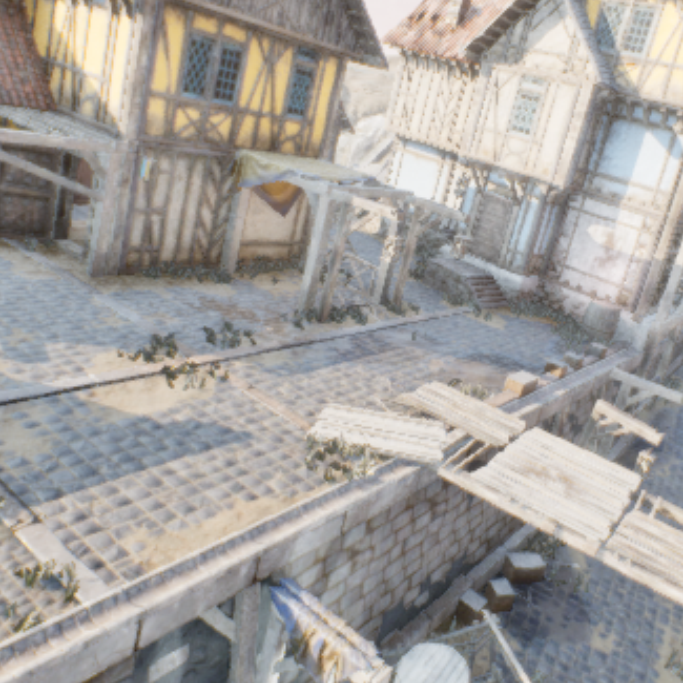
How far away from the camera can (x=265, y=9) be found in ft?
48.9

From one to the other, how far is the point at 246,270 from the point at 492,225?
314 inches

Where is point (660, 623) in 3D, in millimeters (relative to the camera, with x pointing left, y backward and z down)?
(-6396, -13082, 5574)

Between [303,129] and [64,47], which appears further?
[303,129]

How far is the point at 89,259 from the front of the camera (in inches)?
599

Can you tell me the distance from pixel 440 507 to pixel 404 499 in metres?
1.24

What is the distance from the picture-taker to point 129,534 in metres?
7.95

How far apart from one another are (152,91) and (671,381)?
62.8 feet

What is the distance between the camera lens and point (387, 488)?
31.6 feet

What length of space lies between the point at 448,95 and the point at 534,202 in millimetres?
5733

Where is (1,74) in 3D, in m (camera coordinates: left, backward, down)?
(7.08, -15.22, -5.76)

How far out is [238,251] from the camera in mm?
17710

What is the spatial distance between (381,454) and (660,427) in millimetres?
14010

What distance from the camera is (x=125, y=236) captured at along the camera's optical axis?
50.1ft

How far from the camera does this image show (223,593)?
772cm

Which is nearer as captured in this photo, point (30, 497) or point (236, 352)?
point (30, 497)

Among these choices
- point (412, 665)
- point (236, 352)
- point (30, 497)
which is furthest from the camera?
point (236, 352)

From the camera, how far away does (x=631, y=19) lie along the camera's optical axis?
17.1 meters

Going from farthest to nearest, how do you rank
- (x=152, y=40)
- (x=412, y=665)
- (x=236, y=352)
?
(x=152, y=40)
(x=236, y=352)
(x=412, y=665)

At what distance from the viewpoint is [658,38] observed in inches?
657

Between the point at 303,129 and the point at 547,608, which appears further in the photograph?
the point at 303,129

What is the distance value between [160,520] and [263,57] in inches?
450

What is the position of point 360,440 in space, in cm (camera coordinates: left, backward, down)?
(-36, -1045, 145)
